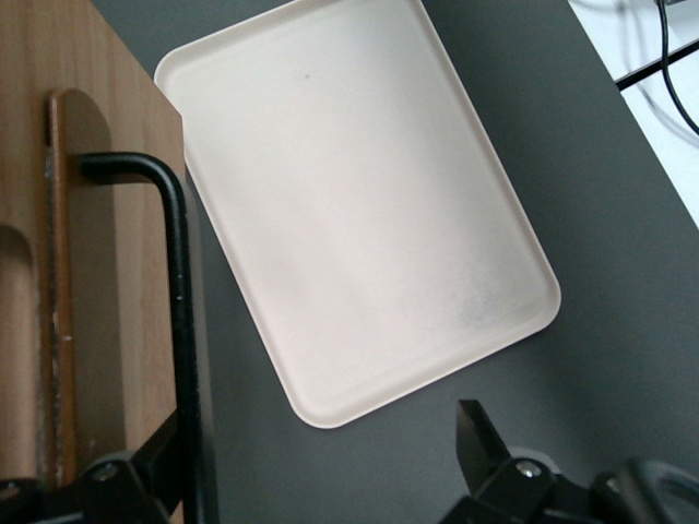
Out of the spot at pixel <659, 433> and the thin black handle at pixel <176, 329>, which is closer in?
the thin black handle at pixel <176, 329>
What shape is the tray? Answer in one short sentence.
It is a rectangle with rounded corners.
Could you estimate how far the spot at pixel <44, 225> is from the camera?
4.7 inches
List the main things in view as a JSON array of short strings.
["tray", "wooden object", "black handle", "grey surface", "black gripper parts", "black cable"]
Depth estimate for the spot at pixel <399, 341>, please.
15.2 inches
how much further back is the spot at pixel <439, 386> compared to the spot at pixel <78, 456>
10.5 inches
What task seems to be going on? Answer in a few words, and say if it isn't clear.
Unclear, perhaps handling a wooden object near a tray
